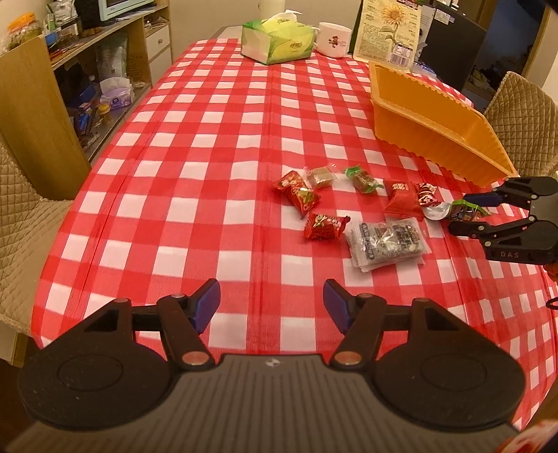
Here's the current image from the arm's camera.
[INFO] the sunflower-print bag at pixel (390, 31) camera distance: 0.517 m
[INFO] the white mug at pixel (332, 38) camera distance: 0.503 m
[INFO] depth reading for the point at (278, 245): 0.231 m
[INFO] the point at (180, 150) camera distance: 0.292 m
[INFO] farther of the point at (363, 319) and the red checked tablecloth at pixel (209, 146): the red checked tablecloth at pixel (209, 146)
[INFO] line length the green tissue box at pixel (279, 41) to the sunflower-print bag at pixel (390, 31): 0.357 m
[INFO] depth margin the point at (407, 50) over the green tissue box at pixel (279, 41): 0.113 m
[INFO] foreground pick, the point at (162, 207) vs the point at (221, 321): the point at (221, 321)
